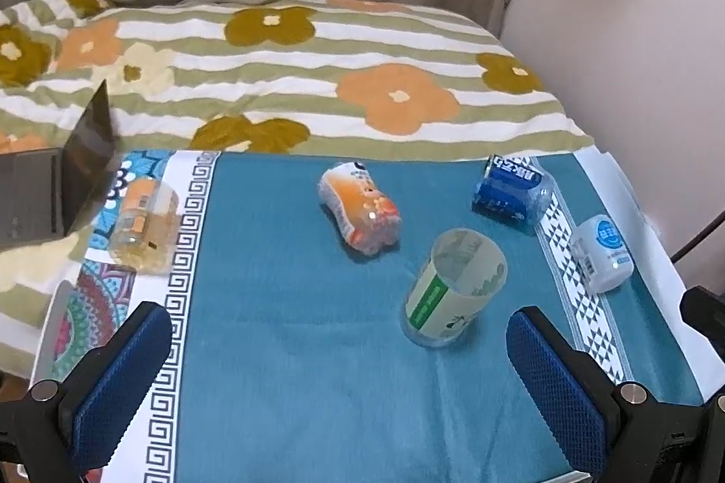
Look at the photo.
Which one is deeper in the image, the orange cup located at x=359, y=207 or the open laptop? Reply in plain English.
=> Of the open laptop and the orange cup located at x=359, y=207, the one sitting further away is the open laptop.
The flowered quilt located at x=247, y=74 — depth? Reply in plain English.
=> The flowered quilt has a depth from the camera of 0.931 meters.
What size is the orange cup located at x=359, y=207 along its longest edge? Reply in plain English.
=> Judging from the image, the orange cup located at x=359, y=207 is about 0.099 meters long.
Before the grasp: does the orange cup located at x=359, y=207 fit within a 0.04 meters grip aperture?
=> no
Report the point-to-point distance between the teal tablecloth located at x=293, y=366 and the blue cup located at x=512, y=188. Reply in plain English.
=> The 3D distance between the teal tablecloth and the blue cup located at x=512, y=188 comes to 0.301 meters.
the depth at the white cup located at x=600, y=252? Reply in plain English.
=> Relative to the camera, the white cup located at x=600, y=252 sits at a depth of 0.376 meters.
